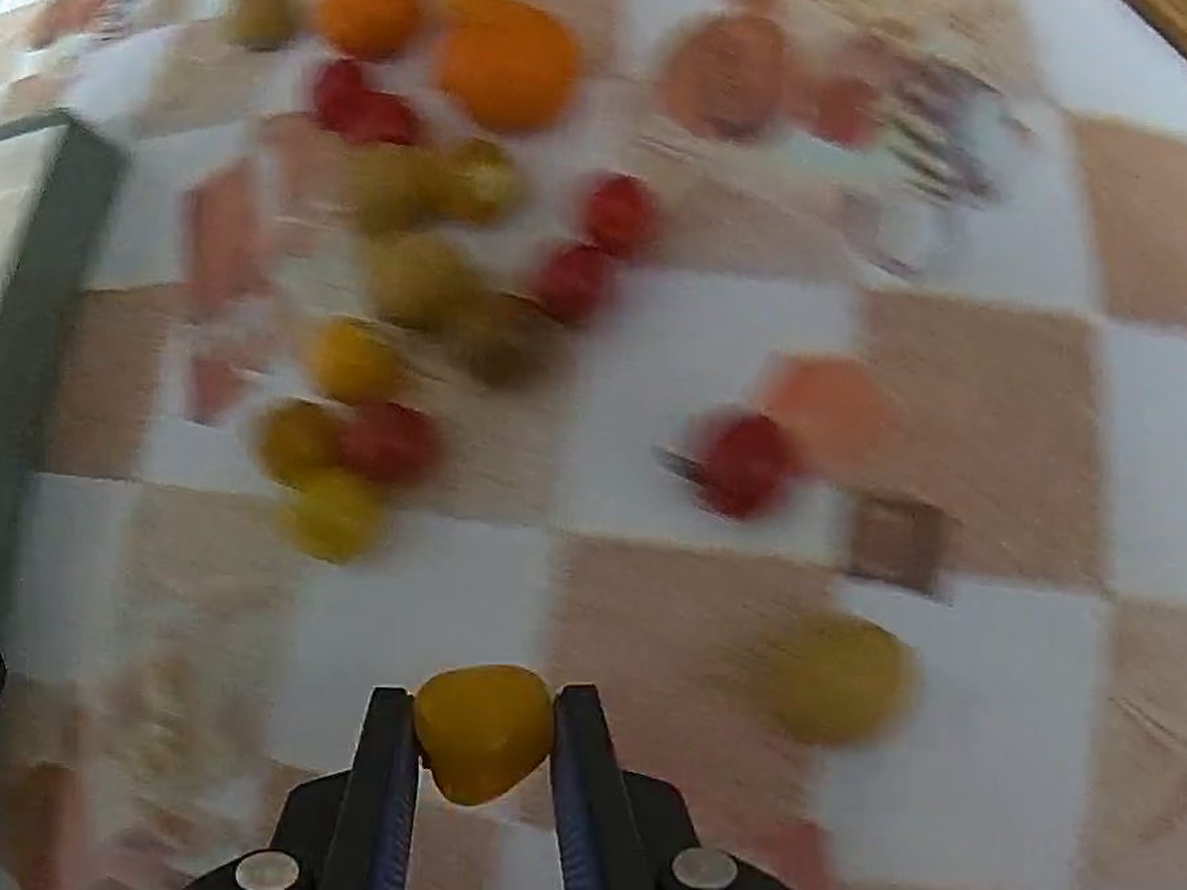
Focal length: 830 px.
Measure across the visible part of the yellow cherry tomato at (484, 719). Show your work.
True span ≈ 1.9 cm
Opposite edges: (468, 666), (508, 793)
Span in the image = √((508 − 468)² + (793 − 666)²) = 133 px
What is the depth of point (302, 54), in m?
0.258
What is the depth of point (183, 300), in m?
0.243
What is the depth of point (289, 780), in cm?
19.3
